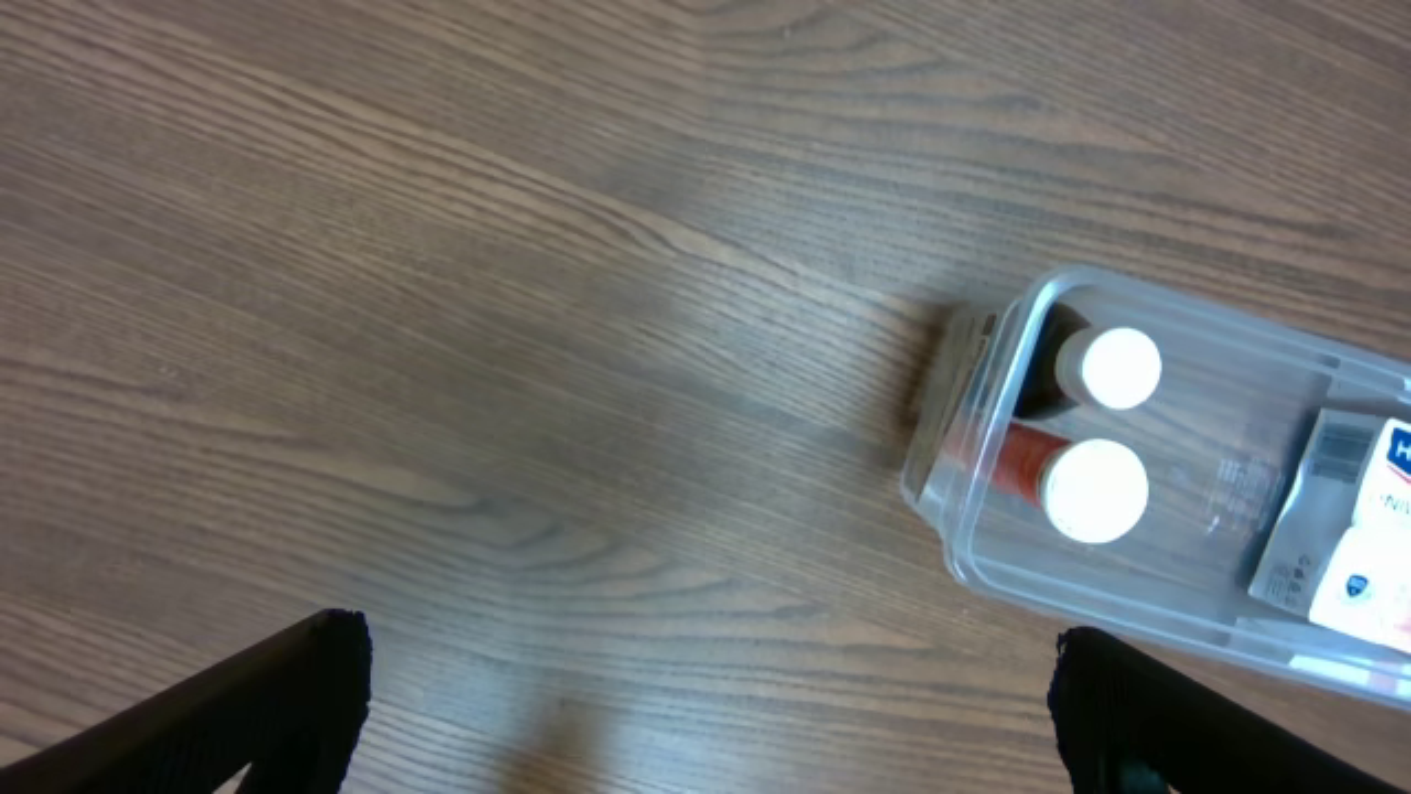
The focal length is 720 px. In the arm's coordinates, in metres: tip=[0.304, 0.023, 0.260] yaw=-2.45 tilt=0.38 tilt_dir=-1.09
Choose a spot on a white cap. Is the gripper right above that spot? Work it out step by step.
White cap: at (1094, 488)
Spot straight below the gripper: (662, 418)
Offset right in the picture ≈ 0.135 m
Offset up in the picture ≈ -0.005 m
Picture right, in the arm's axes = (cos(yaw), sin(yaw)) = (cos(-2.45), sin(-2.45)) = (-0.770, -0.638)
Picture up, in the arm's axes = (-sin(yaw), cos(yaw)) = (0.638, -0.770)
Move = offset right × picture right + offset up × picture up = 0.135 × (-0.770, -0.638) + (-0.005) × (0.638, -0.770) = (-0.107, -0.082) m
Target = tip + move = (0.304, 0.023) + (-0.107, -0.082) = (0.197, -0.059) m
Length of the move = √((-0.107)² + (-0.082)²) = 0.135 m
Lined up (within 0.02 m)? 0.135 ≥ 0.02, so no
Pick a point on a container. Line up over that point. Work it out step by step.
Container: at (1154, 585)
Spot straight below the gripper: (662, 418)
Offset right in the picture ≈ 0.270 m
Offset up in the picture ≈ -0.091 m
Picture right, in the arm's axes = (cos(yaw), sin(yaw)) = (cos(-2.45), sin(-2.45)) = (-0.770, -0.638)
Picture up, in the arm's axes = (-sin(yaw), cos(yaw)) = (0.638, -0.770)
Move = offset right × picture right + offset up × picture up = 0.270 × (-0.770, -0.638) + (-0.091) × (0.638, -0.770) = (-0.266, -0.102) m
Target = tip + move = (0.304, 0.023) + (-0.266, -0.102) = (0.038, -0.079) m
Length of the move = √((-0.266)² + (-0.102)²) = 0.285 m
Lined up to begin with (within 0.02 m)? 0.285 ≥ 0.02, so no
